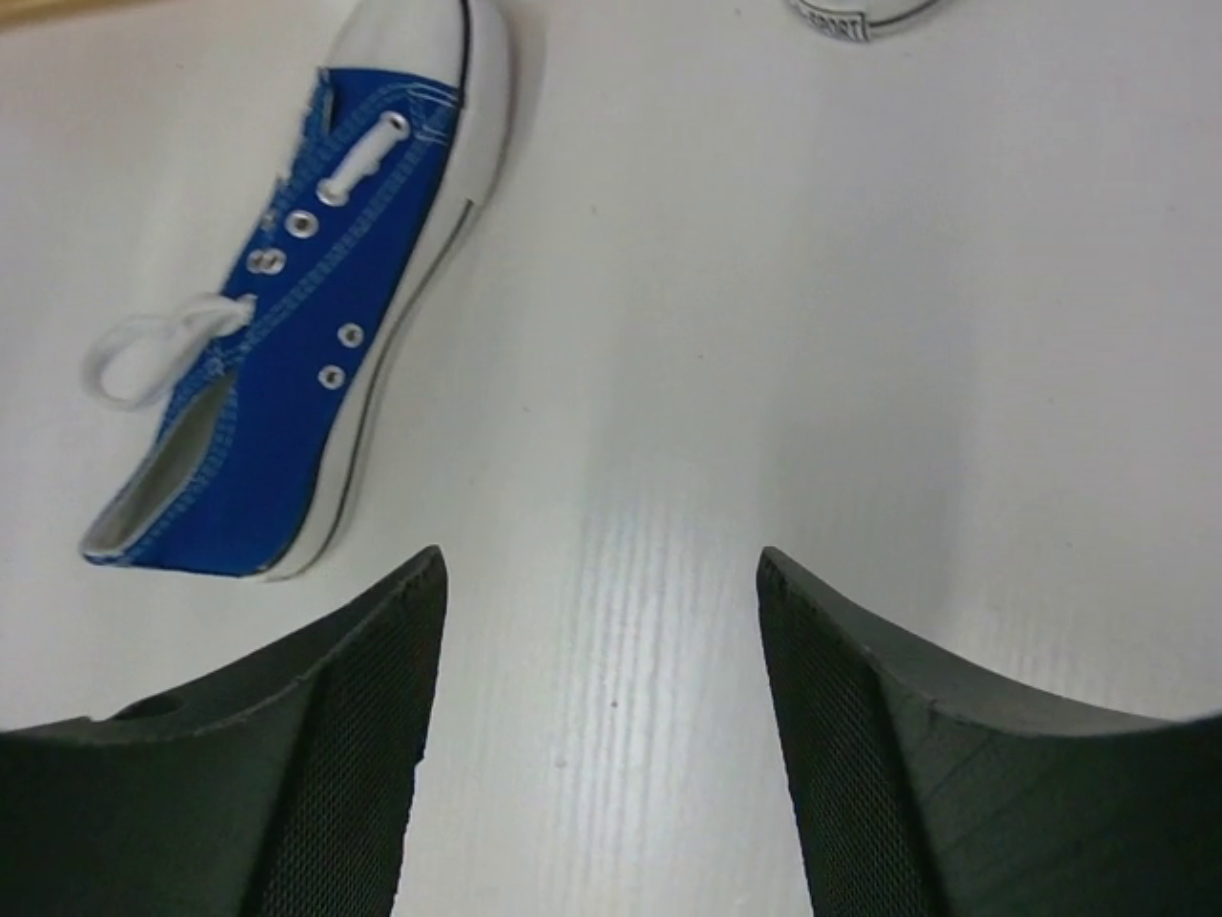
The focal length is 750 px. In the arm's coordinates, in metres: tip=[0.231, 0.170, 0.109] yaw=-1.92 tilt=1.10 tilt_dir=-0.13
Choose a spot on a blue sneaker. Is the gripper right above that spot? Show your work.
Blue sneaker: pixel (239, 491)
Going straight down, the gripper lands at: (720, 578)
Offset right in the image: about -0.155 m
Offset up in the image: about 0.031 m
Image right, in the arm's axes = (cos(yaw), sin(yaw)) = (cos(-1.92), sin(-1.92)) = (-0.342, -0.940)
Image up, in the arm's axes = (-sin(yaw), cos(yaw)) = (0.940, -0.342)
Move = offset right * image right + offset up * image up = -0.155 * (-0.342, -0.940) + 0.031 * (0.940, -0.342) = (0.082, 0.135) m
New position = tip + move = (0.231, 0.170) + (0.082, 0.135) = (0.313, 0.305) m
Distance to move = sqrt(0.082^2 + 0.135^2) = 0.158 m
Lined up (within 0.02 m)? 0.158 >= 0.02, so no
